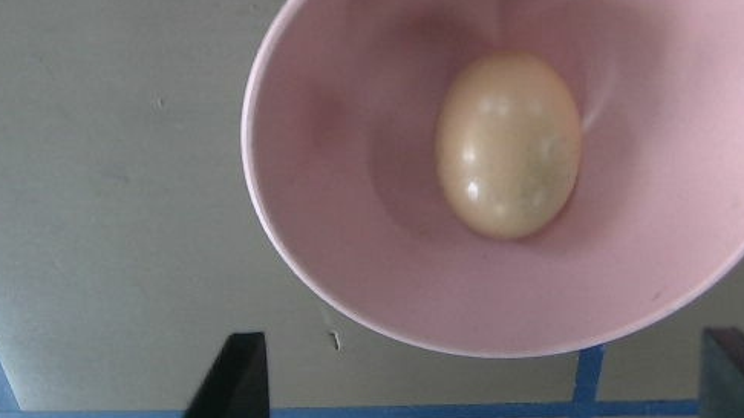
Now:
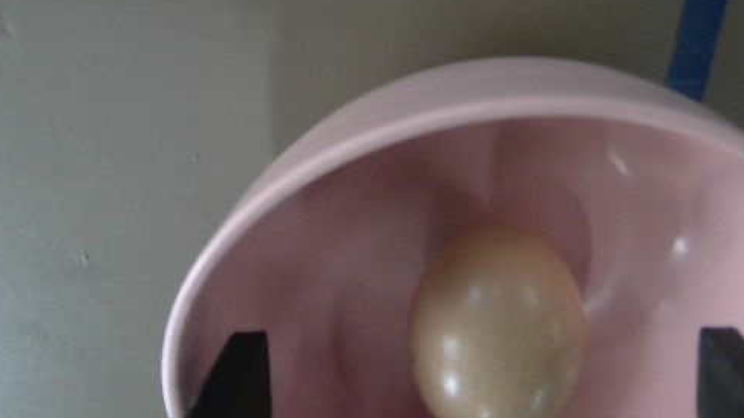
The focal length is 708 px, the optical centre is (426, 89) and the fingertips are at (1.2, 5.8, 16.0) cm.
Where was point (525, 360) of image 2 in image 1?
[529, 163]
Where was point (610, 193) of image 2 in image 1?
[600, 33]
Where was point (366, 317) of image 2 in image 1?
[398, 144]
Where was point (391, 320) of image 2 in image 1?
[418, 151]
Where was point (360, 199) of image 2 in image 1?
[390, 37]
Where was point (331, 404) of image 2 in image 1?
[371, 213]
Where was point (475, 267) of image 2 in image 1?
[486, 83]
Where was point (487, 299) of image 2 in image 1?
[496, 109]
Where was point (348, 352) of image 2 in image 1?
[383, 175]
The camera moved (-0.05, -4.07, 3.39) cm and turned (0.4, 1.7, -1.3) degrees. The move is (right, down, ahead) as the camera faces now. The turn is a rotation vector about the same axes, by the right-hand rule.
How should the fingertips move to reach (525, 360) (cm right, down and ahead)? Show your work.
In image 1: (529, 163)
Lens distortion: small
With the camera's turn undone = (529, 163) rotated by (-0.4, -1.7, 1.3) degrees = (506, 170)
Disparity in y = 170 − 360 = -190 px
Pixels from centre = 170 − 89 = 81 px
Depth = (focal length × move down − pixels from centre × move ahead) ÷ disparity = (708 × (-4.07) − 81 × 3.39) ÷ (-190) = (-2881.56 − 274.59) ÷ (-190) = -3156.15 ÷ (-190) = 16.6 cm
Right of the camera = (x − centre x) × depth ÷ focal length = (525 − 426) × 16.6 ÷ 708 = 2.3 cm
Down from the camera = (y − centre y) × depth ÷ focal length = (360 − 89) × 16.6 ÷ 708 = 6.4 cm
Offset = (right, down, depth) − fingertips = (2.3, 6.4, 16.6) − (1.2, 5.8, 16.0) = (1.1, 0.6, 0.6) cm
Would closing now pinch that exact spot? yes
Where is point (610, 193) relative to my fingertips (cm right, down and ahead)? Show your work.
In image 1: (600, 33)
Lens distortion: small
With the camera's turn undone = (600, 33) rotated by (-0.4, -1.7, 1.3) degrees = (579, 42)
Disparity in y = 42 − 193 = -151 px
Pixels from centre = 42 − 89 = -47 px
Depth = (focal length × move down − pixels from centre × move ahead) ÷ disparity = (708 × (-4.07) − (-47) × 3.39) ÷ (-151) = (-2881.56 − (-159.33)) ÷ (-151) = -2722.23 ÷ (-151) = 18.0 cm
Right of the camera = (x − centre x) × depth ÷ focal length = (610 − 426) × 18.0 ÷ 708 = 4.7 cm
Down from the camera = (y − centre y) × depth ÷ focal length = (193 − 89) × 18.0 ÷ 708 = 2.6 cm
Offset = (right, down, depth) − fingertips = (4.7, 2.6, 18.0) − (1.2, 5.8, 16.0) = (3.5, -3.2, 2.0) cm
Would closing now pinch that exact spot? no
